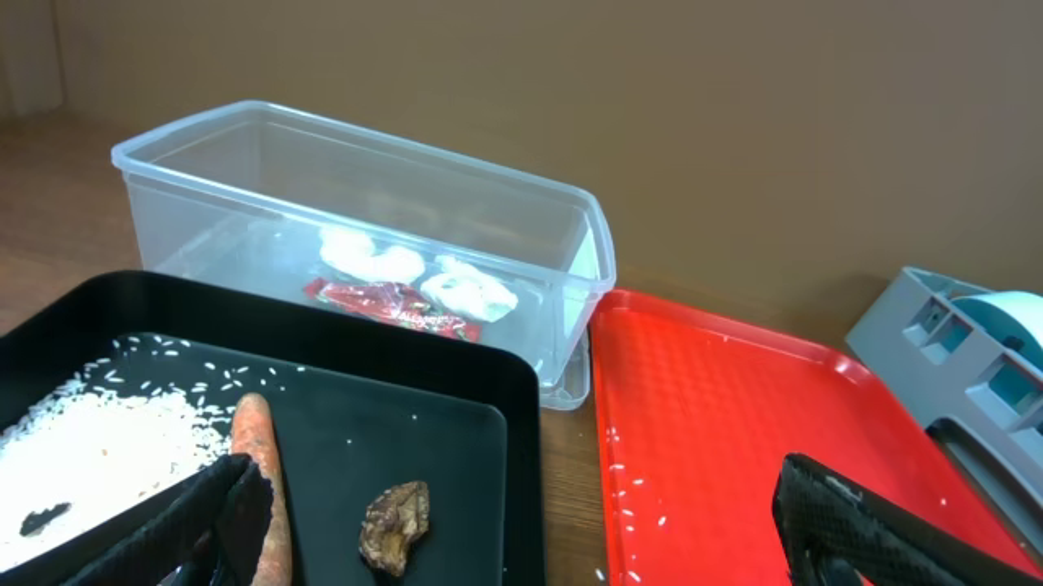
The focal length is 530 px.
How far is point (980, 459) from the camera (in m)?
0.431
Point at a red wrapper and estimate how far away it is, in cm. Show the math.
Position in the image: (393, 303)
Edge pixels: (309, 284), (473, 322)
Apparent size = sqrt((473 - 309)^2 + (322 - 284)^2) = 168 px
True size ≈ 10.9 cm
Depth = focal length * true size / apparent size = 530 * 10.9 / 168 = 34.4 cm
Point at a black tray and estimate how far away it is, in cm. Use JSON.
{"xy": [429, 397], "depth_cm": 35.2}
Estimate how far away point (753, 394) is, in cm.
45.7
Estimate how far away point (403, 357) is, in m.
0.348
